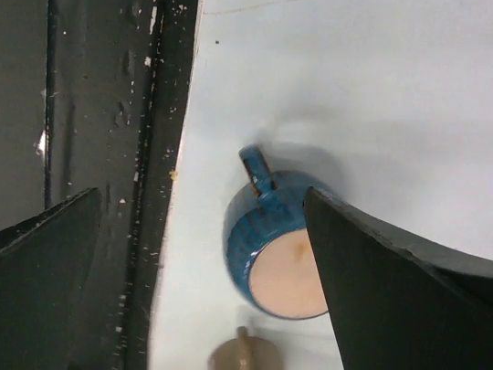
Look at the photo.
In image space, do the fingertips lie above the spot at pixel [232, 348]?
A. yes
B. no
A
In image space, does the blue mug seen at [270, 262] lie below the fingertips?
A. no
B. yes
B
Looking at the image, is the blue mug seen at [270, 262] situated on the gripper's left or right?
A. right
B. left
A
